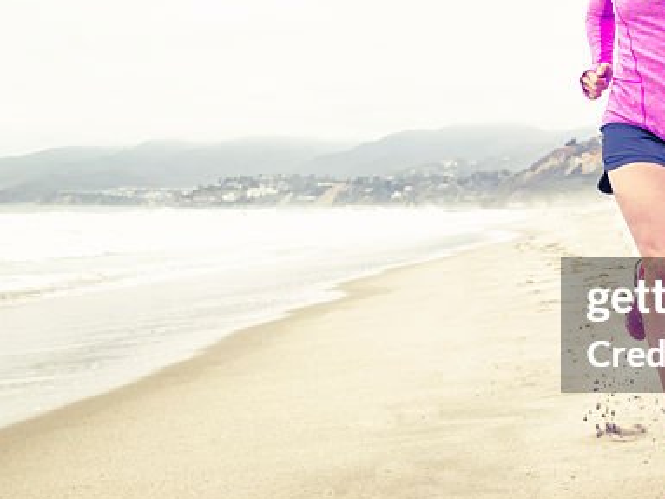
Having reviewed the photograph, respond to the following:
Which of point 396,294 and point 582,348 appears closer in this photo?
point 582,348

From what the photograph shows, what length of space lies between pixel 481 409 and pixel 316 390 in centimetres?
147

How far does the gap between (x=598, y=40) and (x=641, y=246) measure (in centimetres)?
83

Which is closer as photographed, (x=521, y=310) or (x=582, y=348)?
(x=582, y=348)

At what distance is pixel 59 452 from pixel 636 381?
344cm

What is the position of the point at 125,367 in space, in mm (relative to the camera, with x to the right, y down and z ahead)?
(-1700, 950, 8079)

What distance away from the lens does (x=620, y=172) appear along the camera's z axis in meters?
3.29

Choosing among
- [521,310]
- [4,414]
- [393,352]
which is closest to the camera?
[4,414]

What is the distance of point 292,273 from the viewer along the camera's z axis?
18421 mm

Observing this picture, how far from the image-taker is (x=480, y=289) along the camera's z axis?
12715mm

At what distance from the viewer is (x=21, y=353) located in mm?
9006

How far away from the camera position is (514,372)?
646 centimetres

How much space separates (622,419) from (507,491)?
121 centimetres

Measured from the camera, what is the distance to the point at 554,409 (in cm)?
520

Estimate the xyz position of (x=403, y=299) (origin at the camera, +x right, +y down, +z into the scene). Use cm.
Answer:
(97, 63, 1249)

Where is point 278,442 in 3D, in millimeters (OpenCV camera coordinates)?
(-272, 1002, 5153)

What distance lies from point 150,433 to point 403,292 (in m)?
8.15

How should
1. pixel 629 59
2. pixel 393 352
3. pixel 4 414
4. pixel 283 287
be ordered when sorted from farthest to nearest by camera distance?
pixel 283 287, pixel 393 352, pixel 4 414, pixel 629 59

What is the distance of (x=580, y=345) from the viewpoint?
723 cm

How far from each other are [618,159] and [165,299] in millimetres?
11012

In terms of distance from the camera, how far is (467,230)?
38425 mm

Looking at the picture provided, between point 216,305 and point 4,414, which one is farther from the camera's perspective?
point 216,305

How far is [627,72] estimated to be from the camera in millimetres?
3313
